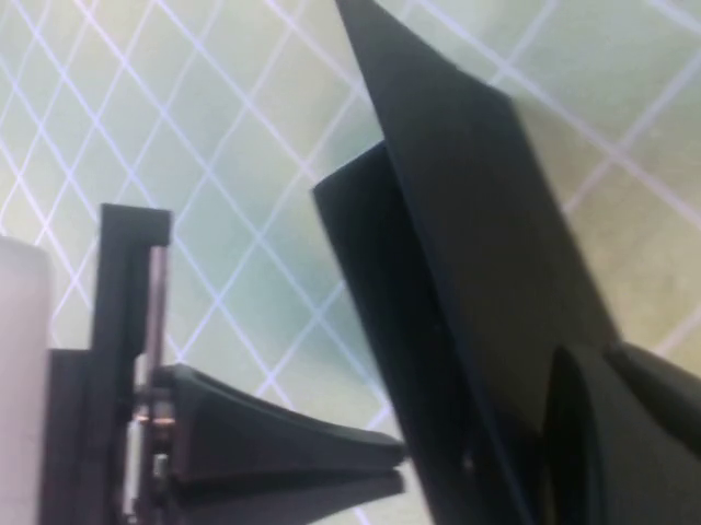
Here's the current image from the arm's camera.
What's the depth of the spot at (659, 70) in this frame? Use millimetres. Looks like 201 mm.
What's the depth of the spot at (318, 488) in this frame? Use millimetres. Looks like 179 mm.
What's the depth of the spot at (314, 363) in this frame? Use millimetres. Looks like 282 mm.
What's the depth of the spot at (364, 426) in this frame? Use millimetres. Looks like 265 mm.
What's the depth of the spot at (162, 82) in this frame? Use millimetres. Looks like 360 mm.
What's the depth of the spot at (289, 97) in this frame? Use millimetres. Looks like 299 mm.
